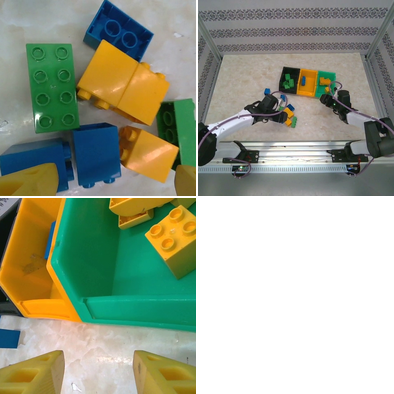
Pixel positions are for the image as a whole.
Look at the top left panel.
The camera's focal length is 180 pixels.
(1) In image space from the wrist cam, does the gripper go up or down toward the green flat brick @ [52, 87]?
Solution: up
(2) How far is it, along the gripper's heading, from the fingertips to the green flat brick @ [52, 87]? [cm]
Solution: 4.9
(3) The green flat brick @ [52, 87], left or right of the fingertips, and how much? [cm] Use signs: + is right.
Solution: -4.6
